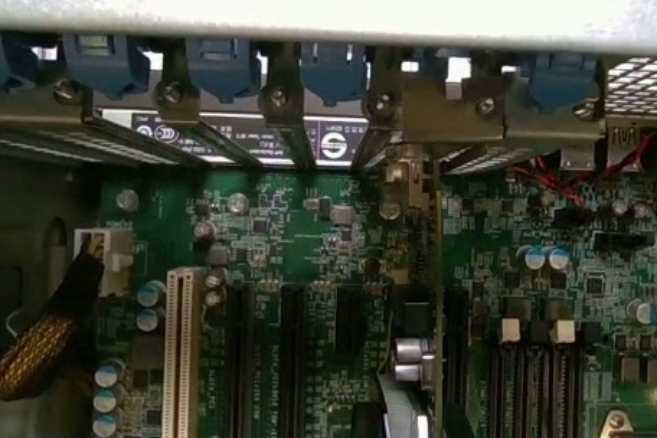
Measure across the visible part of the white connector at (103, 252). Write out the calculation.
Actual span: about 2.3 cm
Edges: (103, 228), (103, 296)
Span in the image = 296 - 228 = 68 px
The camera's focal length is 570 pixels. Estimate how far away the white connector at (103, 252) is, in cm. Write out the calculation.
Distance from the camera = focal length * actual span / span in the image = 570 * 2.3 / 68 = 19.3 cm
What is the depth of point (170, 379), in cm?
20.3
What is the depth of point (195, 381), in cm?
21.1
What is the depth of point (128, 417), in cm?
21.1
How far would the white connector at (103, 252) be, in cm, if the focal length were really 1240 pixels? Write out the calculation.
Distance from the camera = focal length * actual span / span in the image = 1240 * 2.3 / 68 = 41.9 cm
